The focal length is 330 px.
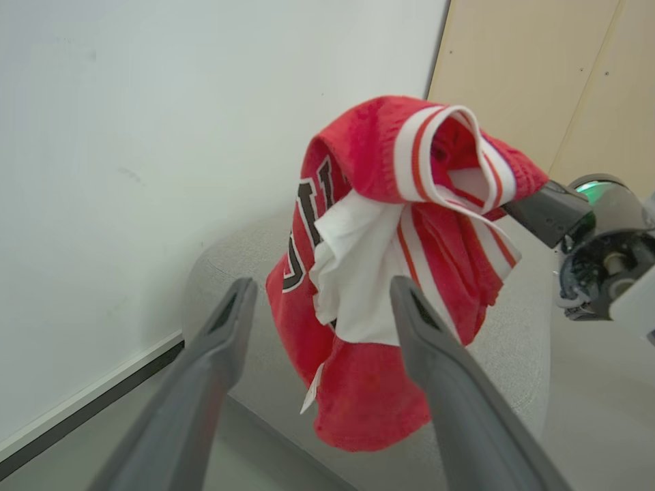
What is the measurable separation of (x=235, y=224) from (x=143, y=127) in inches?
11.84

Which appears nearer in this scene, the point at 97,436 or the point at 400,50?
the point at 97,436

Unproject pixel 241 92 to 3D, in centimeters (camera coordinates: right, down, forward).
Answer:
(-17.0, -30.3, 66.0)

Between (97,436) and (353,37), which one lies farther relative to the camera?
(353,37)

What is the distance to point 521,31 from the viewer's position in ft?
3.979

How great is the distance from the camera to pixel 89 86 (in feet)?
1.412

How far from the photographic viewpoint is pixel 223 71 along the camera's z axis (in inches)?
23.94

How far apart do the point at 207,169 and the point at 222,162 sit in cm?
3.9

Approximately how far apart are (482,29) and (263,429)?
1.522 meters

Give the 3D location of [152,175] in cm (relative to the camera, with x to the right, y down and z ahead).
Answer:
(-29.5, -11.8, 55.2)

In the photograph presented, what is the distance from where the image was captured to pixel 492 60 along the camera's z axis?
129.9 centimetres

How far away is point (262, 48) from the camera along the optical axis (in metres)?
0.671

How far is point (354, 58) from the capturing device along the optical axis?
38.37 inches

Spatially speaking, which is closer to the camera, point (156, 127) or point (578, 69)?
point (156, 127)

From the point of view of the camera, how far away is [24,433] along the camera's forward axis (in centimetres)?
48.0

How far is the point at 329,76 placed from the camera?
897 mm

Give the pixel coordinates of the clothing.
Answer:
(369,382)

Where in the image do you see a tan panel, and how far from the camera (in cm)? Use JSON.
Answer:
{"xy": [560, 68], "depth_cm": 116.0}

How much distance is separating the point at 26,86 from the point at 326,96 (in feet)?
2.247
